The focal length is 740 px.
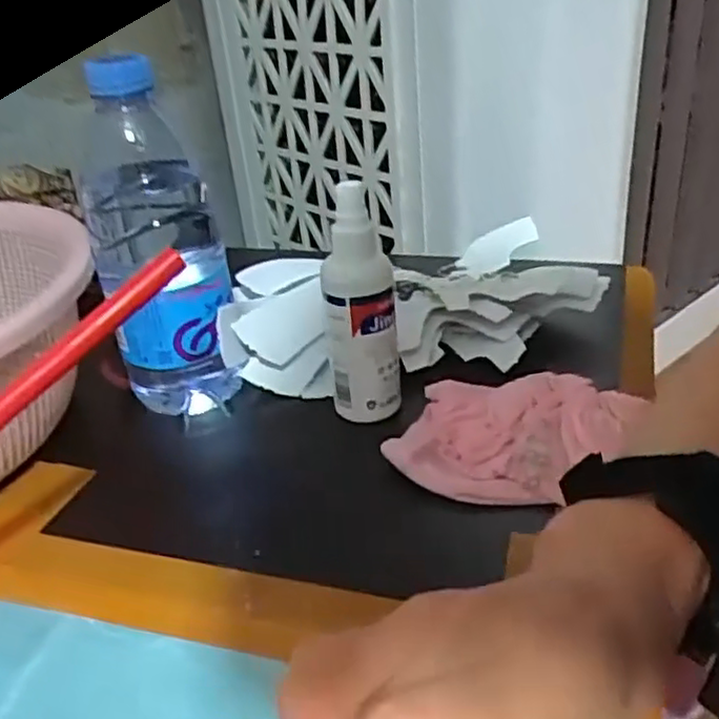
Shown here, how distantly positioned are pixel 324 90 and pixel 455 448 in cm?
55.9

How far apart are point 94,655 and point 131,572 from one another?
0.155ft

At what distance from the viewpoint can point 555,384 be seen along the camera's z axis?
16.25 inches

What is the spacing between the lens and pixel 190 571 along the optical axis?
13.09 inches

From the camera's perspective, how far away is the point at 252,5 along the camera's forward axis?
846mm

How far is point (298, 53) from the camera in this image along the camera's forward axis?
810 mm

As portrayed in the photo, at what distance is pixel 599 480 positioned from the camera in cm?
29.1

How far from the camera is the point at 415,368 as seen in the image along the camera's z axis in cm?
46.1

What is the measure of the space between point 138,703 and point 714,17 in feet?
2.31

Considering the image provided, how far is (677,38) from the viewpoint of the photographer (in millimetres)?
634

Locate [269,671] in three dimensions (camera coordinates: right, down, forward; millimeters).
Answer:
(-34, 118, 281)

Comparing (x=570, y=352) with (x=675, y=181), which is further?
(x=675, y=181)

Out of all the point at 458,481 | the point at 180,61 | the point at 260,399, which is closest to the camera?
the point at 458,481

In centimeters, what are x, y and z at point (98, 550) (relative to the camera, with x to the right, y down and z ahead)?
(-12.4, 9.1, 35.1)

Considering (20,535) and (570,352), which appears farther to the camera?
(570,352)

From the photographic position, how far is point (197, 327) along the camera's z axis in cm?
41.5

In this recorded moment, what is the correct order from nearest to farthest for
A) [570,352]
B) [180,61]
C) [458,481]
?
[458,481] → [570,352] → [180,61]

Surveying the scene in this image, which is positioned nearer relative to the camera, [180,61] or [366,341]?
[366,341]

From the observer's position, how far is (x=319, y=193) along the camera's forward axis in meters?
0.90

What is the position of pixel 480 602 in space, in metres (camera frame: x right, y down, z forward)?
(0.035, 0.070, 0.213)

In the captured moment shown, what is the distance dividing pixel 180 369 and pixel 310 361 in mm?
79

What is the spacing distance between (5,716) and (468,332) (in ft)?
1.07

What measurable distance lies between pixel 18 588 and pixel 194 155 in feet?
3.18
